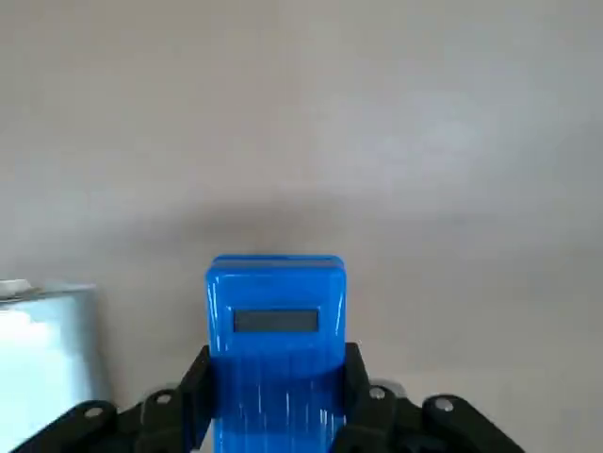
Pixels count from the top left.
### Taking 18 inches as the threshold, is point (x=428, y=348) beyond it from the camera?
No

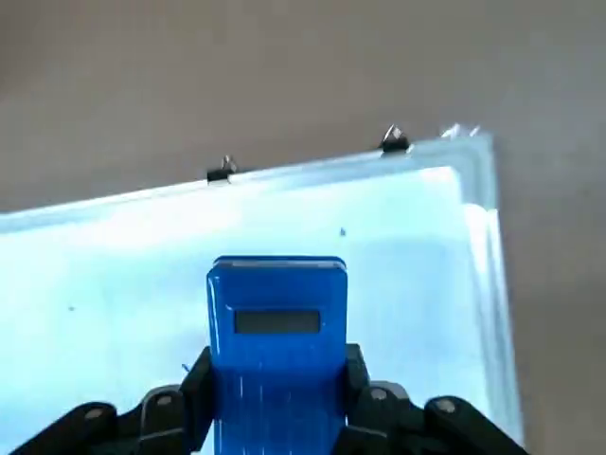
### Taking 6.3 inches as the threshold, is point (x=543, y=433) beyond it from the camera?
Yes

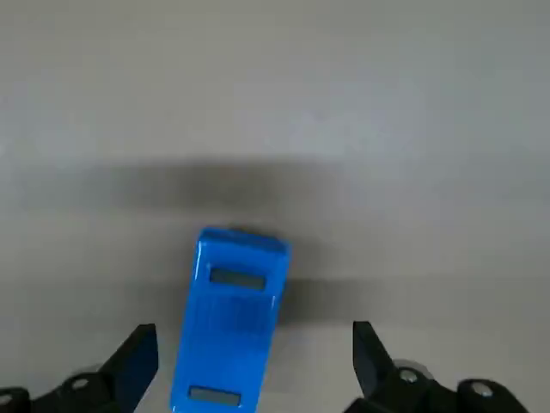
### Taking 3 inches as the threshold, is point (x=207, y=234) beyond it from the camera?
Yes

